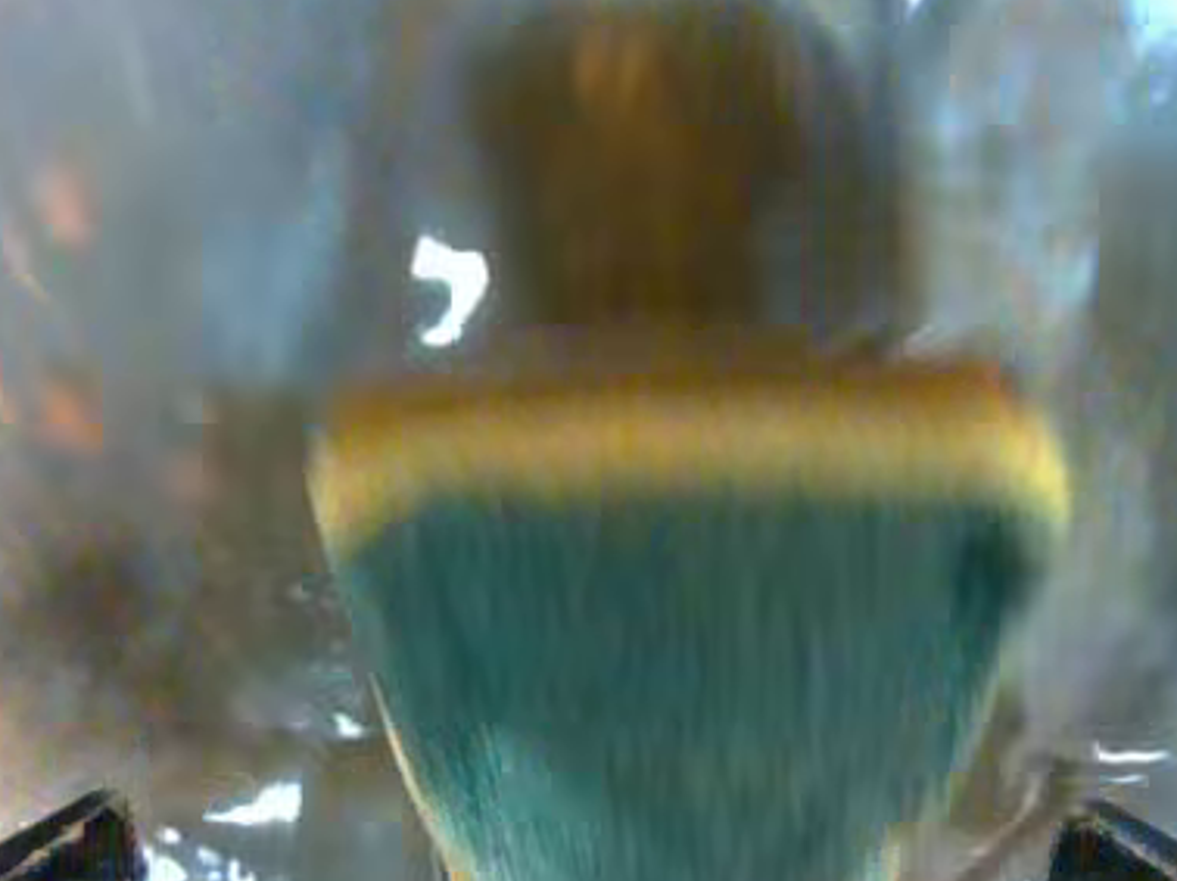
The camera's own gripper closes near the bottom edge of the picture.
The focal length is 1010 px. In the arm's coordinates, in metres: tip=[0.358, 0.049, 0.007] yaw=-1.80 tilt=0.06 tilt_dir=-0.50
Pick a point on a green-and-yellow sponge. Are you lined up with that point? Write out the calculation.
Green-and-yellow sponge: at (680, 708)
Where the gripper would land: (588, 784)
Offset right in the image ≈ 0.006 m
Offset up in the image ≈ 0.025 m
Image right, in the arm's axes = (cos(yaw), sin(yaw)) = (cos(-1.80), sin(-1.80)) = (-0.227, -0.974)
Image up, in the arm's axes = (-sin(yaw), cos(yaw)) = (0.974, -0.227)
Move = offset right * image right + offset up * image up = 0.006 * (-0.227, -0.974) + 0.025 * (0.974, -0.227) = (0.023, -0.012) m
Goal = tip + move = (0.358, 0.049) + (0.023, -0.012) = (0.381, 0.037) m
Length of the move = sqrt(0.023^2 + (-0.012)^2) = 0.026 m
Lined up (within 0.02 m)? 0.026 >= 0.02, so no
